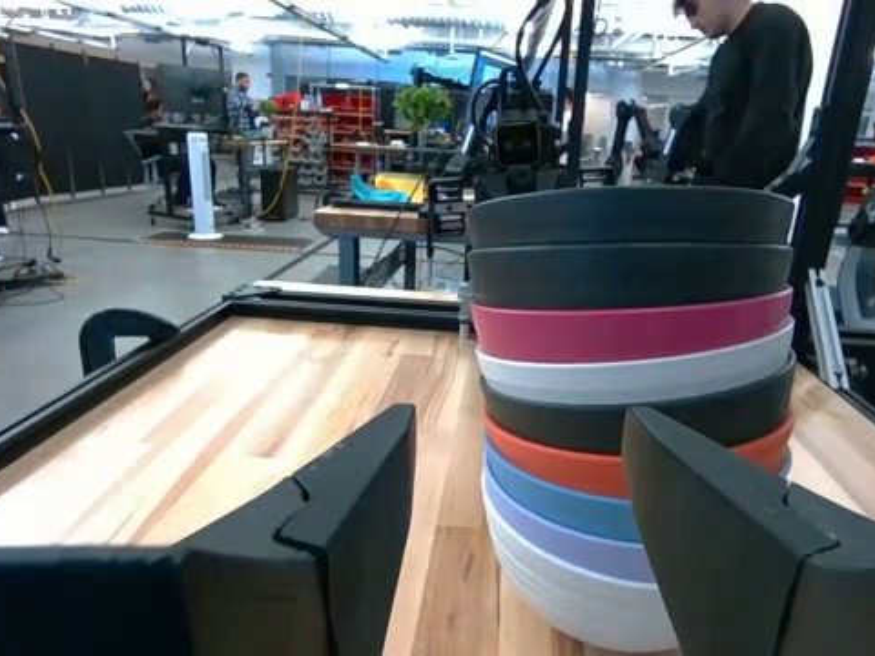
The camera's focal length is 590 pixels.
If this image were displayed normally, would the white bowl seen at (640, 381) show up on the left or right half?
right

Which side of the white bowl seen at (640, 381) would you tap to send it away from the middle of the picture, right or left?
left

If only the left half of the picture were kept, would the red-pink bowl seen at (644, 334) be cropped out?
yes

